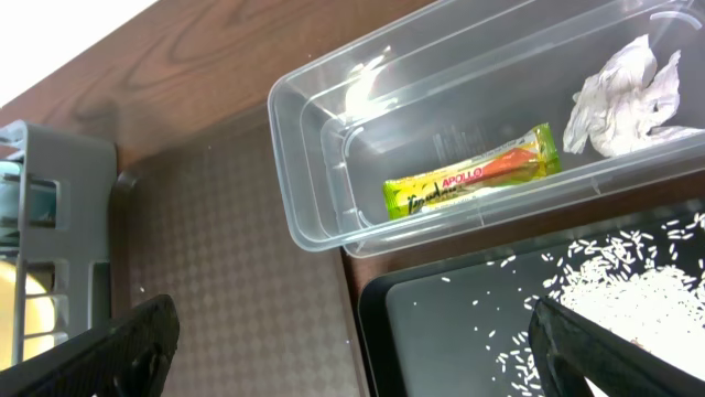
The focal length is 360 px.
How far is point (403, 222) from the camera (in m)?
0.219
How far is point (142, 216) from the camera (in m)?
0.443
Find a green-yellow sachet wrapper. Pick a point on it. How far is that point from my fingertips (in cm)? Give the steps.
Where the fingertips would meet: at (348, 328), depth ≈ 9.5 cm
Green-yellow sachet wrapper: at (468, 182), depth ≈ 28.4 cm
Ahead = object depth - fingertip depth = 28.4 - 9.5 = 18.9 cm
Right of the fingertips ≈ 9.5 cm
Down from the fingertips ≈ -4.6 cm
Straight-line distance = √(ahead² + right² + down²) = √(18.9² + 9.5² + (-4.6)²) = 21.6 cm
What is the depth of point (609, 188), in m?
0.258
